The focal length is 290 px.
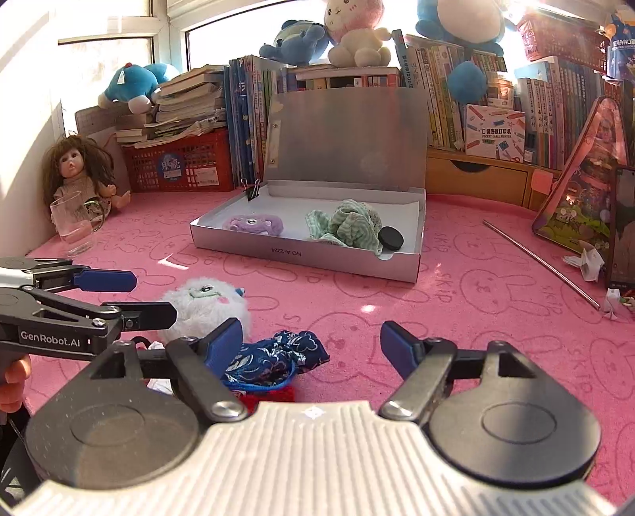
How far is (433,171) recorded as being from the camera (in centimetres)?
49.7

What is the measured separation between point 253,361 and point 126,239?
420 mm

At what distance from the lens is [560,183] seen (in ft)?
1.01

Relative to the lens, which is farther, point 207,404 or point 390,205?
point 390,205

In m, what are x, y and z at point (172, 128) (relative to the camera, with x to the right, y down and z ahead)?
(-0.327, -0.288, 0.585)

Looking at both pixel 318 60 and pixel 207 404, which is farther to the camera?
pixel 318 60

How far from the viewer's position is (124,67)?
0.53 m

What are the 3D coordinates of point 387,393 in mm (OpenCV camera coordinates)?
(52, 99, 187)

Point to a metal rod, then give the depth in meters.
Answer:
(540,260), 0.308 meters

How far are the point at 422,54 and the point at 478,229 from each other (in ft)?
1.18

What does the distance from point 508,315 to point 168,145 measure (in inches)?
29.72

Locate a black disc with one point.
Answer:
(390, 238)

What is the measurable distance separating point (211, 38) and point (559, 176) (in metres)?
0.99

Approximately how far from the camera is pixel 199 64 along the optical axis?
2.563 feet

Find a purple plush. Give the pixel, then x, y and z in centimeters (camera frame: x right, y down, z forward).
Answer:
[253, 225], at (-7.5, -3.4, 36.6)

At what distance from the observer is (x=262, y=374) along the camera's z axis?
0.16 m

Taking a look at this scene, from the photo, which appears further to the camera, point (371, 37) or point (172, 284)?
point (371, 37)

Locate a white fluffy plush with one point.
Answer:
[206,304]

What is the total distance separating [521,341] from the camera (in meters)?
0.21

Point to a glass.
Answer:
(73,226)

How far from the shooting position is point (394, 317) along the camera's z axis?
0.26 metres

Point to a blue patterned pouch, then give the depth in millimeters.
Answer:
(273, 357), 167 millimeters

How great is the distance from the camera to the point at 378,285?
300mm
